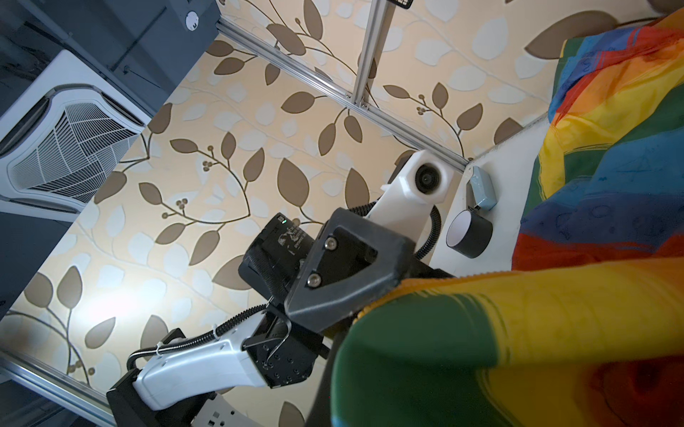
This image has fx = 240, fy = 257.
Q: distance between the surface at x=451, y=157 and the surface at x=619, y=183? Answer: ~58.8 cm
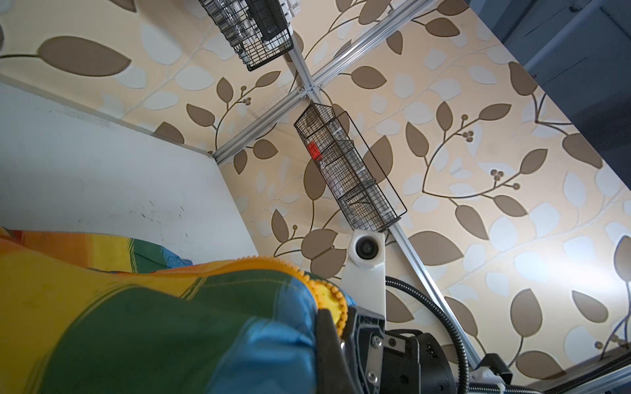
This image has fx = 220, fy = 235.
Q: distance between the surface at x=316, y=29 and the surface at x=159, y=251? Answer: ~62.2 cm
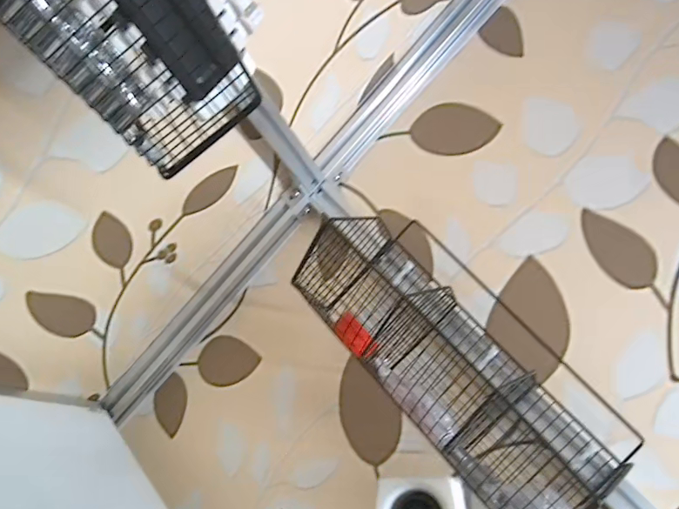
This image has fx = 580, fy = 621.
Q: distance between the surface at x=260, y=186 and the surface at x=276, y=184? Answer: ~2.6 cm
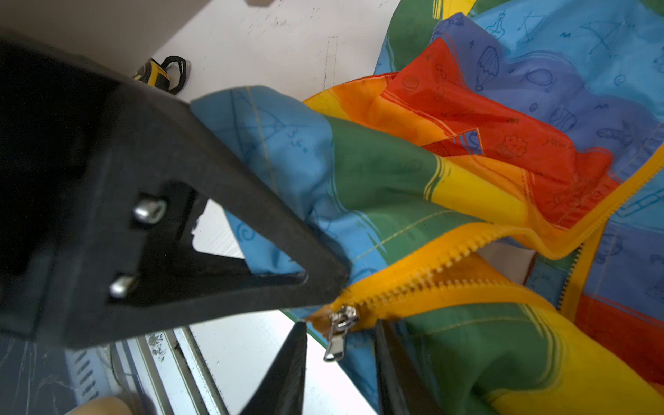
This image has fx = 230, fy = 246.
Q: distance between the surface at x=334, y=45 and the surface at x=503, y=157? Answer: ~22.6 cm
